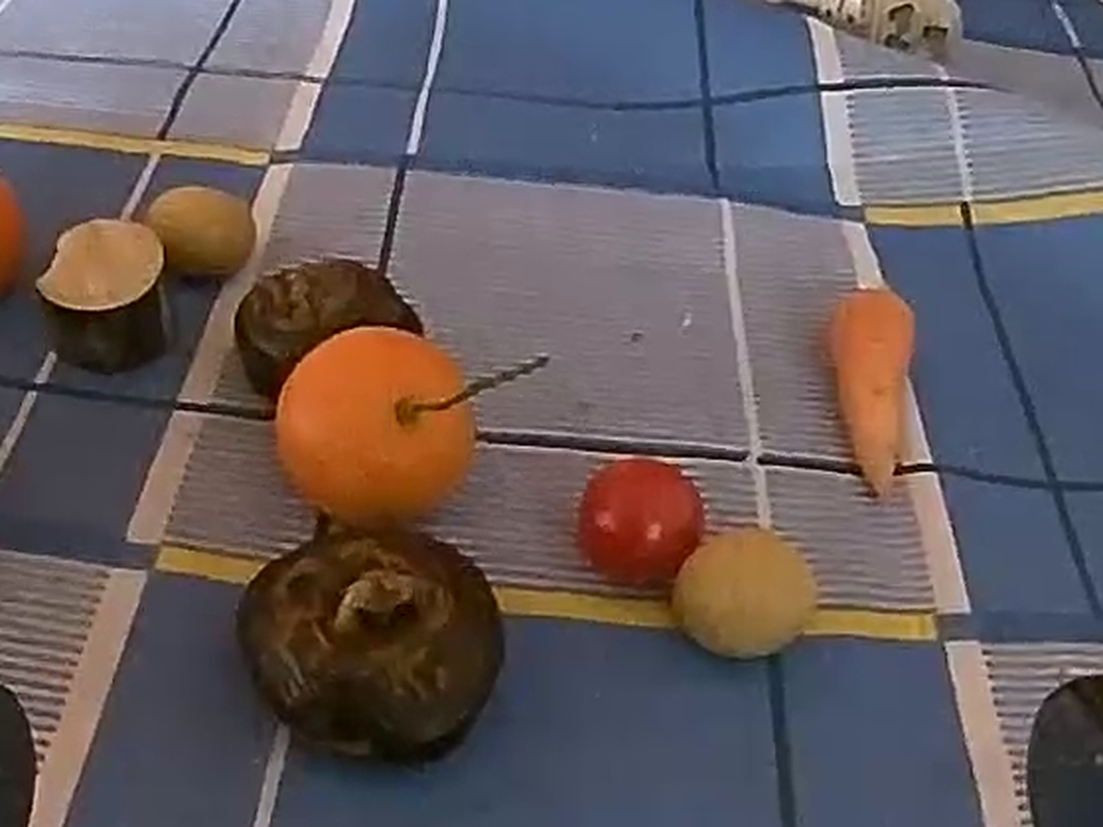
Input: Seen from the camera, is the motion left or right when the hand shifts sideways from where the dark round fruit @ (373,630) is to where the yellowish ball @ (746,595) is?
Output: Right.
Input: With x set to the dark round fruit @ (373,630)'s center column, would img[:, x:] contain the carrot's center?
Output: Yes.
Input: If the red tomato @ (636,514) tows the carrot behind it, which way is the pair heading in the image, left or right?
Output: Left.
Input: Sliding the camera sideways to get the yellowish ball out of the shot quickest, which way should it move, right or left?
Output: Left.
